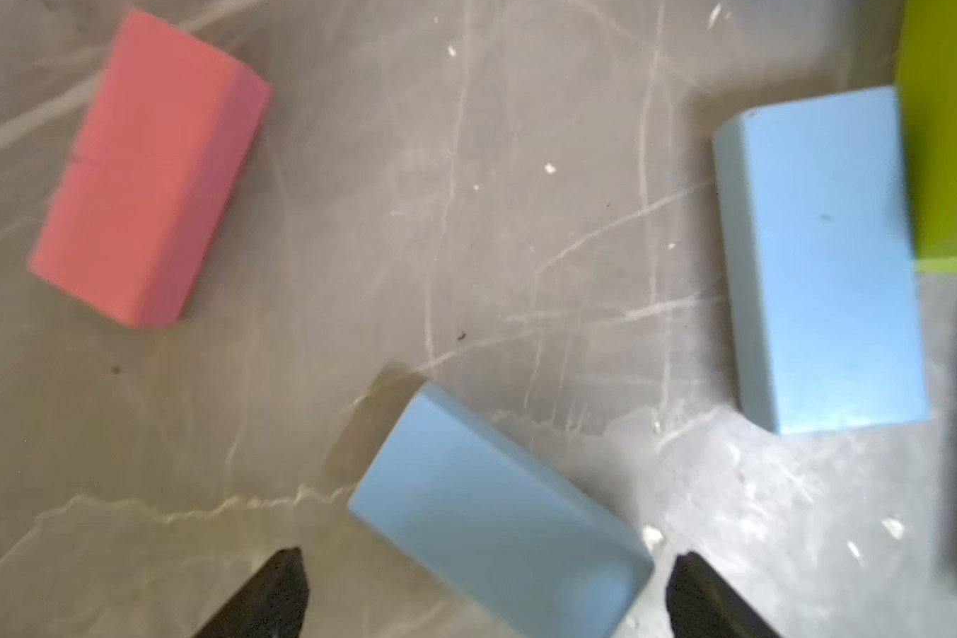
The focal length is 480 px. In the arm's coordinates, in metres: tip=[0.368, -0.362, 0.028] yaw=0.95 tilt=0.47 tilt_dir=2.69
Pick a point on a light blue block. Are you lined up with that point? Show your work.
Light blue block: at (499, 523)
Going straight down, the gripper lands at: (478, 572)
Offset right in the picture ~ 0.004 m
Offset up in the picture ~ 0.009 m
Picture right, in the arm's axes = (cos(yaw), sin(yaw)) = (cos(0.95), sin(0.95)) = (0.582, 0.813)
Picture up, in the arm's axes = (-sin(yaw), cos(yaw)) = (-0.813, 0.582)
Move = offset right * picture right + offset up * picture up = 0.004 * (0.582, 0.813) + 0.009 * (-0.813, 0.582) = (-0.005, 0.008) m
Target = tip + move = (0.368, -0.362) + (-0.005, 0.008) = (0.363, -0.354) m
Length of the move = sqrt((-0.005)**2 + 0.008**2) = 0.009 m
Lined up (within 0.02 m)? 0.009 < 0.02, so yes
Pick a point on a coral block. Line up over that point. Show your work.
Coral block: at (146, 170)
Going straight down, the gripper lands at: (478, 572)
Offset right in the picture ~ -0.069 m
Offset up in the picture ~ 0.078 m
Picture right, in the arm's axes = (cos(yaw), sin(yaw)) = (cos(0.95), sin(0.95)) = (0.582, 0.813)
Picture up, in the arm's axes = (-sin(yaw), cos(yaw)) = (-0.813, 0.582)
Move = offset right * picture right + offset up * picture up = -0.069 * (0.582, 0.813) + 0.078 * (-0.813, 0.582) = (-0.104, -0.011) m
Target = tip + move = (0.368, -0.362) + (-0.104, -0.011) = (0.264, -0.373) m
Length of the move = sqrt((-0.104)**2 + (-0.011)**2) = 0.105 m
Lined up already (within 0.02 m)? 0.105 >= 0.02, so no
